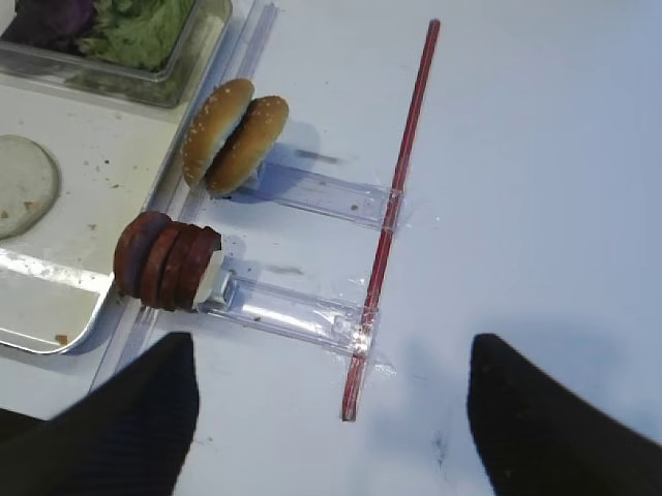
Input: How far from the camera would you say the spot at 170,365 is?
Output: About 4.0 inches.
Input: the camera and the spot at 638,360 more than 8.8 inches apart? Reply YES or NO.
Output: YES.
Input: Give me the depth of the spot at 269,407.
Output: About 14.6 inches.
Input: Taking 10 inches as the threshold, is the spot at 246,147 beyond it from the camera? Reply YES or NO.
Output: YES.
Input: Figure out whether the spot at 530,60 or the spot at 509,459 is nearer the camera.
Output: The spot at 509,459.
Input: Measure the straight-line distance from the spot at 530,60 to the spot at 170,365.
Output: About 20.1 inches.
Input: camera to the spot at 266,209 distance pls
Output: About 17.0 inches.
